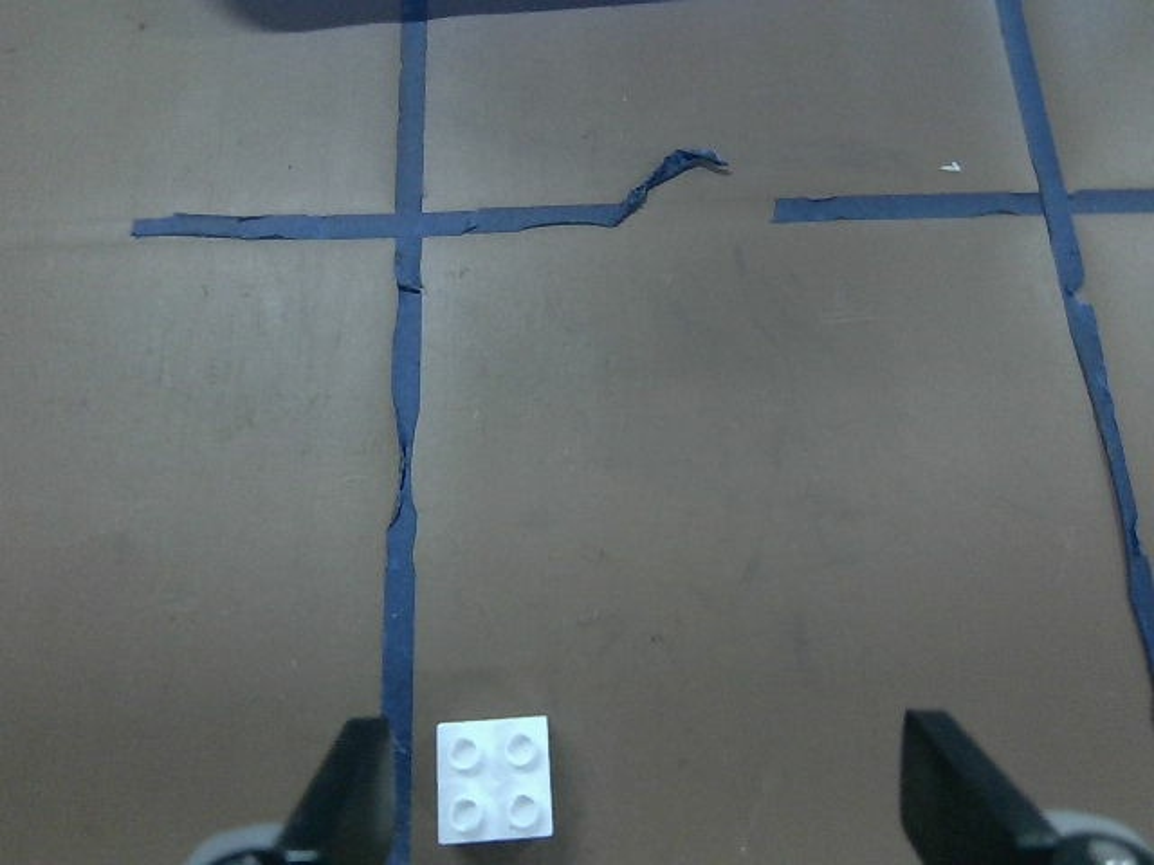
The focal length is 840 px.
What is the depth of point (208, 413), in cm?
28.6
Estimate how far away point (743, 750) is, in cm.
25.5
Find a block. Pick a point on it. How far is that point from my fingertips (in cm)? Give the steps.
Where the fingertips would meet: pixel (642, 734), depth: about 16.0 cm
Block: pixel (494, 797), depth: about 23.2 cm
Ahead = object depth - fingertip depth = 23.2 - 16.0 = 7.2 cm
Right of the fingertips: about -3.5 cm
Down from the fingertips: about 4.3 cm
Total distance = sqrt(ahead^2 + right^2 + down^2) = sqrt(7.2^2 + (-3.5)^2 + 4.3^2) = 9.1 cm
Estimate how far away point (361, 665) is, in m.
0.263
